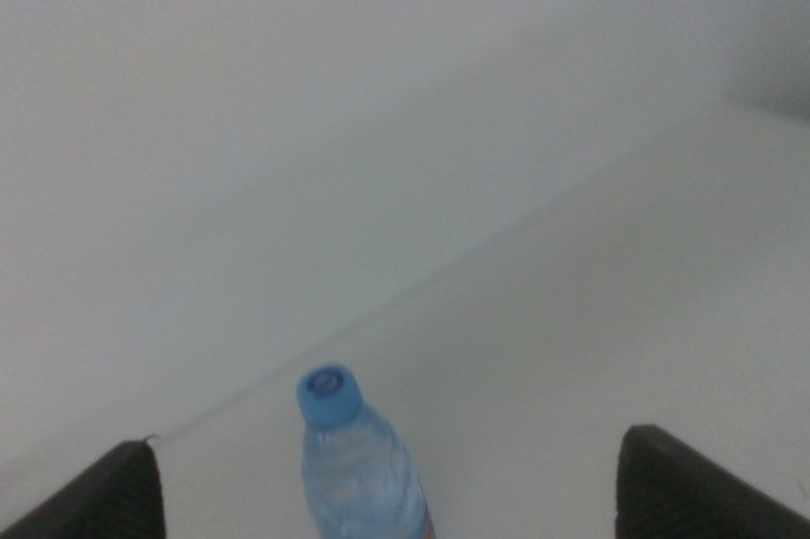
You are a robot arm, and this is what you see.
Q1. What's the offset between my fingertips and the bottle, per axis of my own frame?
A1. Left 5 mm, down 155 mm, forward 215 mm.

